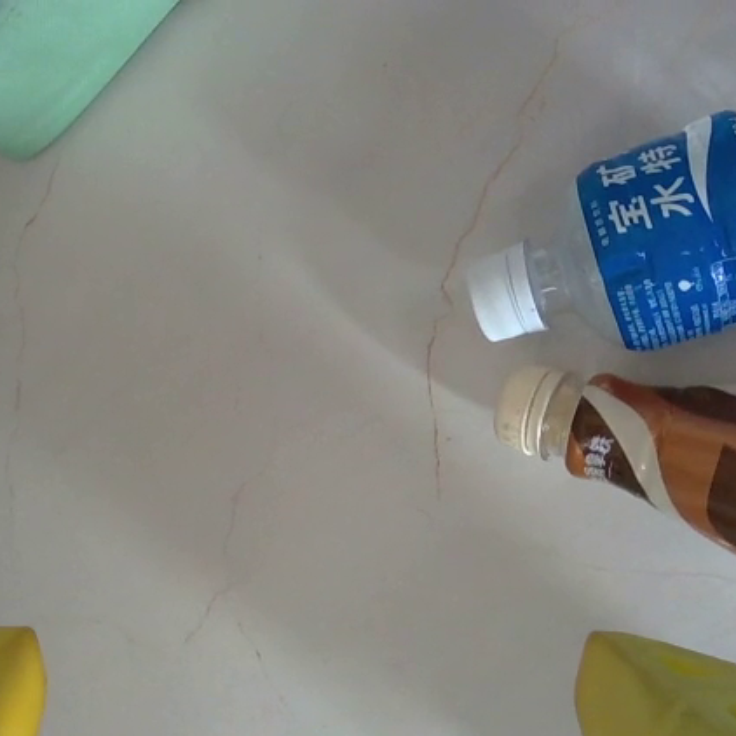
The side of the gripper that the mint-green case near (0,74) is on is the left.
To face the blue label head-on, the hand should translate 102 millimeters right and 40 millimeters up.
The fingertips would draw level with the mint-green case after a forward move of 298 millimeters.
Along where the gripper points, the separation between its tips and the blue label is 124 millimeters.
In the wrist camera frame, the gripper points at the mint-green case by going up.
